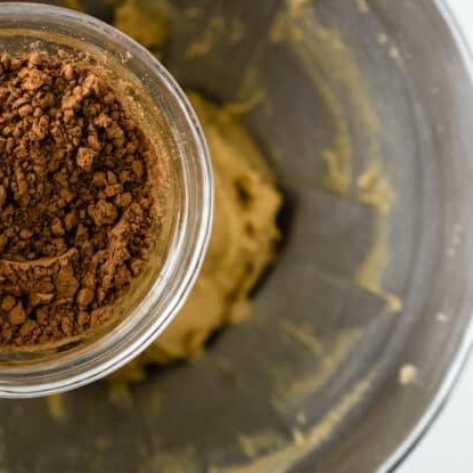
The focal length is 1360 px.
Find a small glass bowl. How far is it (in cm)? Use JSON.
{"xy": [173, 192], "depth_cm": 33.5}
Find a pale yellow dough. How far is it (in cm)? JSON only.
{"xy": [229, 229], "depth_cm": 38.6}
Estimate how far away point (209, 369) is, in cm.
38.5
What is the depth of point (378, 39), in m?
0.374
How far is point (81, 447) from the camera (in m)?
0.380
